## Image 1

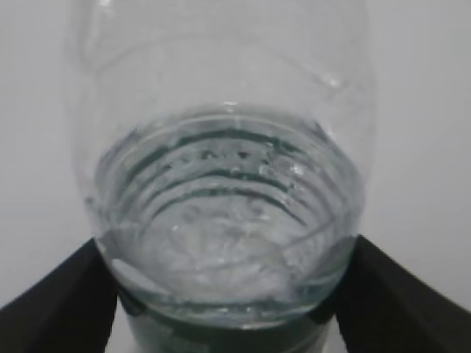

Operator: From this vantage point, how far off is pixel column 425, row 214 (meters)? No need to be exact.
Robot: 0.20m
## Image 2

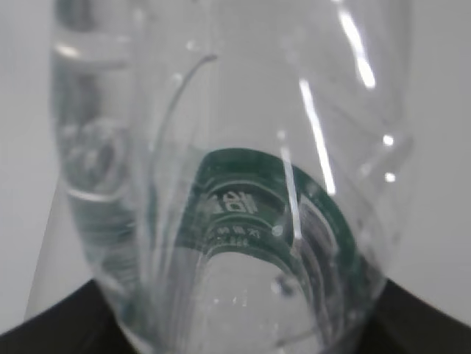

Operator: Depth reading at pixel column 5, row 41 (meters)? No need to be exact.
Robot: 0.37m
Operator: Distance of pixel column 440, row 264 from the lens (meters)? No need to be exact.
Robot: 0.33m
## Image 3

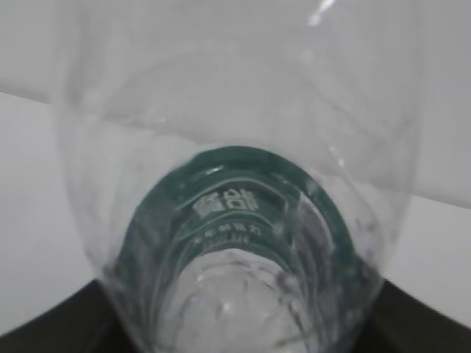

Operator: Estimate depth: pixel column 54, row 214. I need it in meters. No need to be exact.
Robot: 0.30m
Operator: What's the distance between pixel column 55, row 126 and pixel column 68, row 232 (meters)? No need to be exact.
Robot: 0.17m
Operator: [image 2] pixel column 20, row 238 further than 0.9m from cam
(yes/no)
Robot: no
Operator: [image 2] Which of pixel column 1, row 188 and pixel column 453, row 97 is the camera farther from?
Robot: pixel column 1, row 188
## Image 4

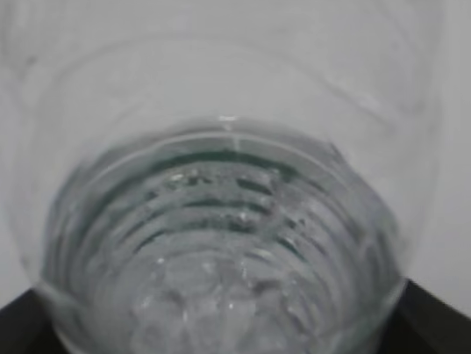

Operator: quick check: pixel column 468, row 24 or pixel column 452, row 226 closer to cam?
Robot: pixel column 452, row 226
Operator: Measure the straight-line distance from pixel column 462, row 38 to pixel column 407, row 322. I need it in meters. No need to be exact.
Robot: 0.30m
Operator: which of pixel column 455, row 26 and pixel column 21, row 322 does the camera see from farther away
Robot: pixel column 455, row 26
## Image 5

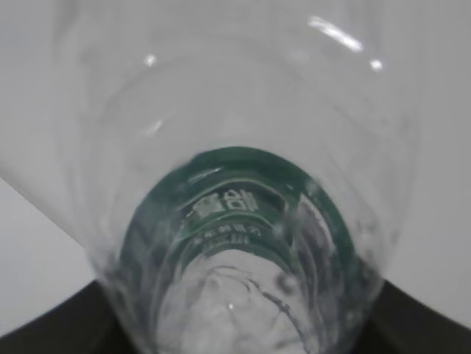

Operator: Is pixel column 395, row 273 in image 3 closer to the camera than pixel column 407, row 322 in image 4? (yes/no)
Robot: no
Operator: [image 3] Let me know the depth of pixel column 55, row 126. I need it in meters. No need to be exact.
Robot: 0.41m
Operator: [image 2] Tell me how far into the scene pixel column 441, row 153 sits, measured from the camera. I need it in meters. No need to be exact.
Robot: 0.32m
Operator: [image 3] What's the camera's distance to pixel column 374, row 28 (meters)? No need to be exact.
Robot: 0.39m
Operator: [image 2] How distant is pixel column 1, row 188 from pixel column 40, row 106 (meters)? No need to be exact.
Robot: 0.10m
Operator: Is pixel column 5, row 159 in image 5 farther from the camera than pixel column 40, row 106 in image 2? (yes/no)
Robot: yes
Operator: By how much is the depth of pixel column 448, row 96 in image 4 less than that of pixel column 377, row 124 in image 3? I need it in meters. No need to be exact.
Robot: 0.17m
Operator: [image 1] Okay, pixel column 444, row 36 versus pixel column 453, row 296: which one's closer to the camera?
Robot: pixel column 453, row 296
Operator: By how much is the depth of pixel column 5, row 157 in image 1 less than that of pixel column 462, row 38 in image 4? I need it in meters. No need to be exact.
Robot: 0.08m
